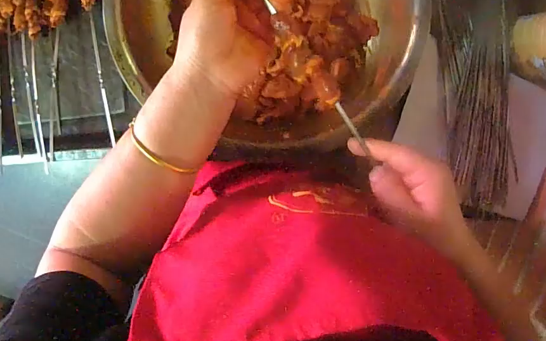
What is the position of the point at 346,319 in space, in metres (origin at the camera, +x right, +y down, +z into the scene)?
(0.038, 0.076, 0.185)

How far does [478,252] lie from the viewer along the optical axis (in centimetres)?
31.3

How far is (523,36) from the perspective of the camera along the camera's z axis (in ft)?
1.432

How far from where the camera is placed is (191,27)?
0.295m

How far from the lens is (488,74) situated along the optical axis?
49.2 centimetres

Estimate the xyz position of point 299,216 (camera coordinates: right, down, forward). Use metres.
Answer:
(0.019, 0.032, 0.267)

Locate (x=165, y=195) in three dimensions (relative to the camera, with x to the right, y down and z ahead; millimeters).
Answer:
(-86, 21, 305)

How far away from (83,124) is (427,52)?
1.616ft

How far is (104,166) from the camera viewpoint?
306mm

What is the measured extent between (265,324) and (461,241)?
0.206m

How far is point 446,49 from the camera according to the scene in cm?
48.2

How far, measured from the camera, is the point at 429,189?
30.4cm

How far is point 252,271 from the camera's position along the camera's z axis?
22.8 centimetres

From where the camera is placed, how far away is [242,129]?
45.9 centimetres
